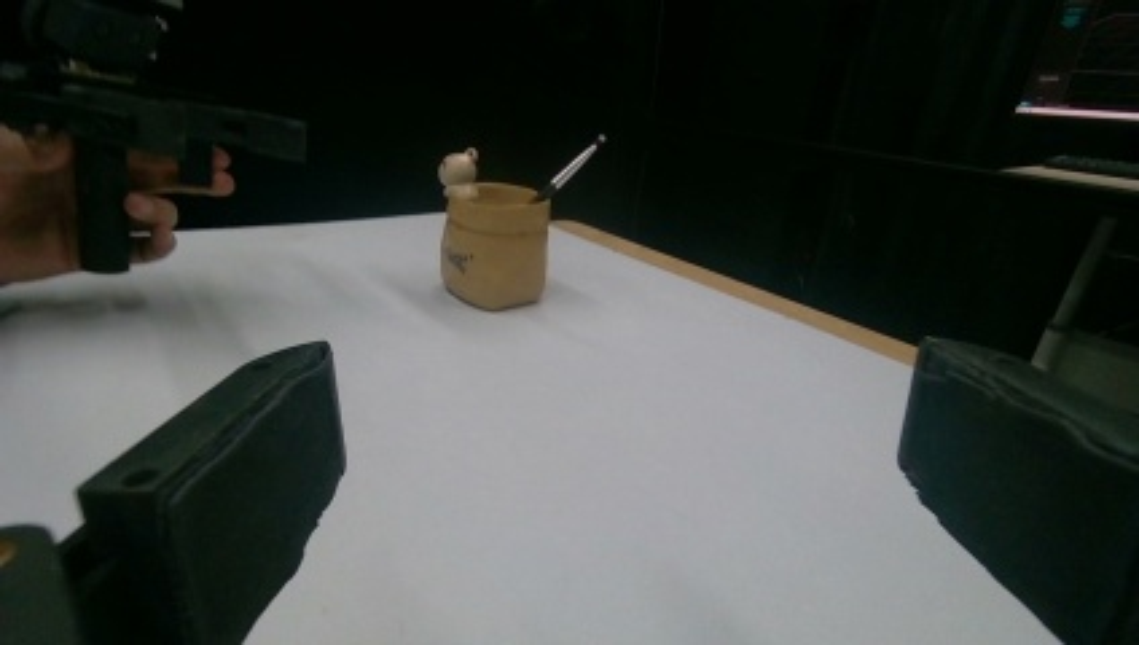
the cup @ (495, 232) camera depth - 39.9 cm.
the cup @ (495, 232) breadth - 7.6 cm.
